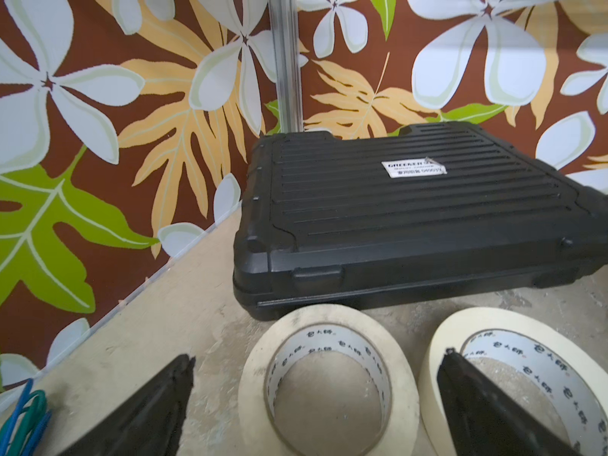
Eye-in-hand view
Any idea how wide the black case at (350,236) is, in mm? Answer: I'd say 346 mm.
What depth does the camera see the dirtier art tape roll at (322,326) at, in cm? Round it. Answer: 20 cm.
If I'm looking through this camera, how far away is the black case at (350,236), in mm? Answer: Its depth is about 211 mm.
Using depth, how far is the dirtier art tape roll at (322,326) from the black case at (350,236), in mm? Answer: They're about 70 mm apart.
